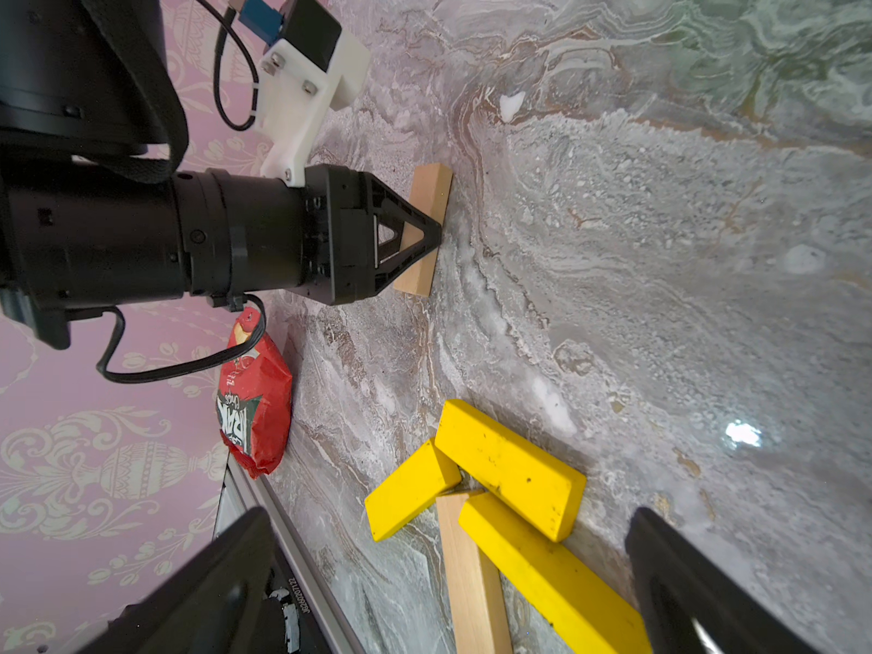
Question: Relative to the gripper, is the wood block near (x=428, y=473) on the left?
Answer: yes

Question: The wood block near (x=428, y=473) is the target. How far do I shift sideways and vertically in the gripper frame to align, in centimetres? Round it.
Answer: To line the gripper up with the wood block near (x=428, y=473) in its own frame, it should move 1 centimetre to the left and 10 centimetres down.

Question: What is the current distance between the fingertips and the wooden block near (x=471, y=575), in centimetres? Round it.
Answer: The wooden block near (x=471, y=575) is 14 centimetres away.

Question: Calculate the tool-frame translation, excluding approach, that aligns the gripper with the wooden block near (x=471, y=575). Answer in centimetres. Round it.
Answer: Go 1 centimetre to the right and 12 centimetres down.

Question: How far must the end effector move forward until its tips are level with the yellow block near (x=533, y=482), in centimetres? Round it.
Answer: Close to 7 centimetres.

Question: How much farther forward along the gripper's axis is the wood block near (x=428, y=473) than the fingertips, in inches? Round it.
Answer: Roughly 4 inches ahead of the tips.

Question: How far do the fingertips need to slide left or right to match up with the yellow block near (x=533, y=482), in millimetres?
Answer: My estimate is 43 millimetres to the right.

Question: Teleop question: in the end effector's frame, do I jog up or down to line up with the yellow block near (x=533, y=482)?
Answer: Move down.

